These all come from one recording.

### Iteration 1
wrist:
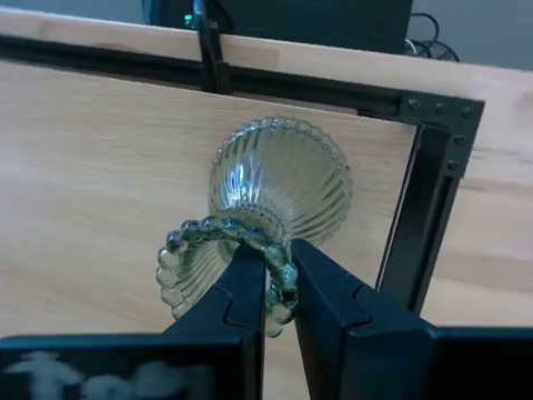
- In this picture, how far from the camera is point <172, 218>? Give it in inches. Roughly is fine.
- 7 inches.

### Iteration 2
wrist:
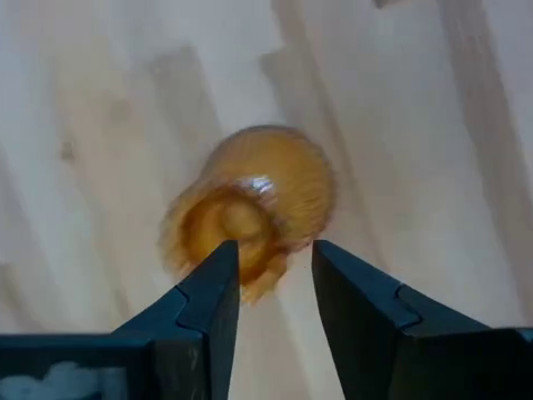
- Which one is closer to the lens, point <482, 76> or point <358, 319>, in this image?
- Point <358, 319>.
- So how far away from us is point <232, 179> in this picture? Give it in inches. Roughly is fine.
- 6 inches.
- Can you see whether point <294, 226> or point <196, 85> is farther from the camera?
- Point <196, 85>.
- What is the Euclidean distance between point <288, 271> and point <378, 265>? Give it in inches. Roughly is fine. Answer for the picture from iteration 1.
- 4 inches.

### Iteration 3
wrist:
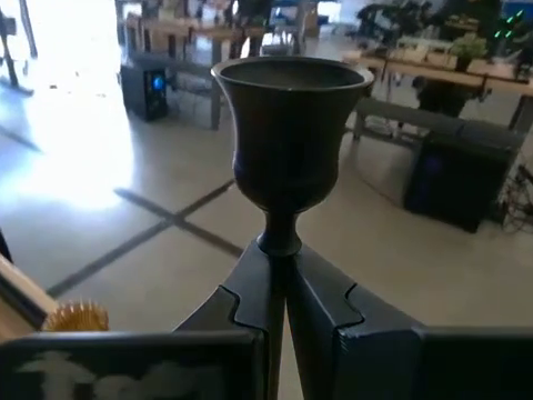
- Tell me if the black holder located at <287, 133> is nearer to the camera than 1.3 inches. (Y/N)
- N.
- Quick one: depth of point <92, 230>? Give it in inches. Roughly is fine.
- 78 inches.
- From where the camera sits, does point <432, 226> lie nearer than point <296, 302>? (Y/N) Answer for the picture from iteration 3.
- N.

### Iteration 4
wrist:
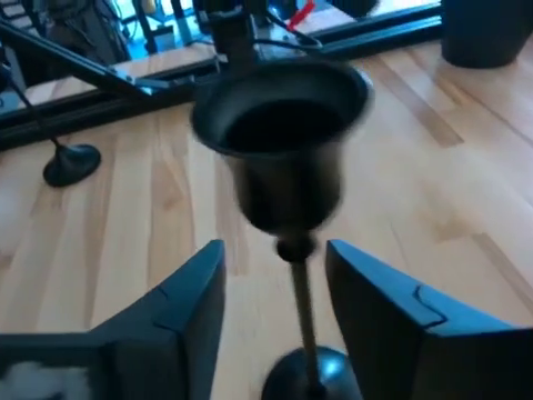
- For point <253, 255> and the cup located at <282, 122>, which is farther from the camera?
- Point <253, 255>.
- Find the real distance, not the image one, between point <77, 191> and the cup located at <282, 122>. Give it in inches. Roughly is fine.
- 15 inches.

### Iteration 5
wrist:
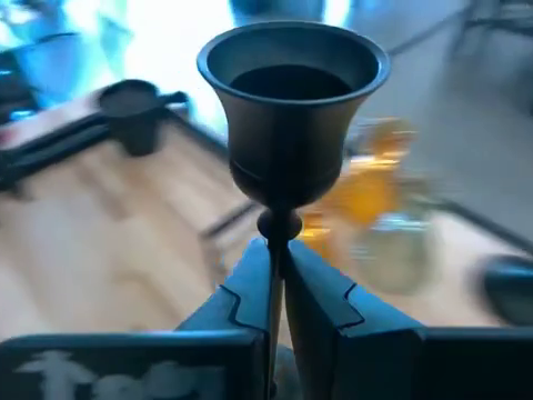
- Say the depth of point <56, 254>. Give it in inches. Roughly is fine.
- 19 inches.

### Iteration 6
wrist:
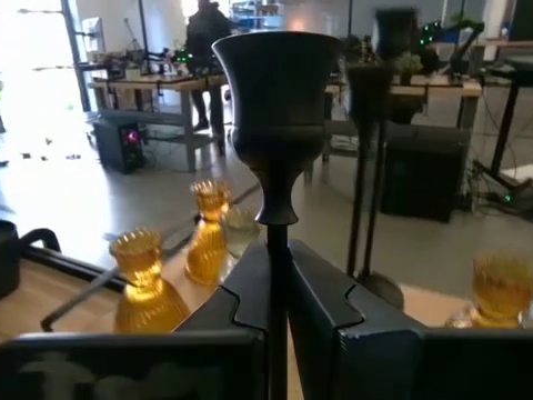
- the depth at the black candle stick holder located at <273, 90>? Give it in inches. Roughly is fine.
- 3 inches.
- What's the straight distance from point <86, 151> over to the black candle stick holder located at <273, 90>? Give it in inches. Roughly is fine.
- 179 inches.
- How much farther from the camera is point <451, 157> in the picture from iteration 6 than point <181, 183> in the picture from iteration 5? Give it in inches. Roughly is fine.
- 68 inches.
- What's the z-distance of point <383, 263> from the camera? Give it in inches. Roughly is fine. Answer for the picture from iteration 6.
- 84 inches.
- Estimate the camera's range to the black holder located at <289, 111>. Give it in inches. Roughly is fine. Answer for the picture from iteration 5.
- 3 inches.
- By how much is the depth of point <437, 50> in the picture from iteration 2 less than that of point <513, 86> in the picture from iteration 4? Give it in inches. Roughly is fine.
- 9 inches.
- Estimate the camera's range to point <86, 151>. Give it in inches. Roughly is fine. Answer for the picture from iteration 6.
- 161 inches.
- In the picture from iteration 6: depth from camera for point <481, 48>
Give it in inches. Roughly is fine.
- 111 inches.
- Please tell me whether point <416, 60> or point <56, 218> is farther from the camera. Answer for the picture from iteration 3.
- Point <416, 60>.
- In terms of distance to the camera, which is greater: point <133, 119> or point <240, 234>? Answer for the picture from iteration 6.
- Point <133, 119>.
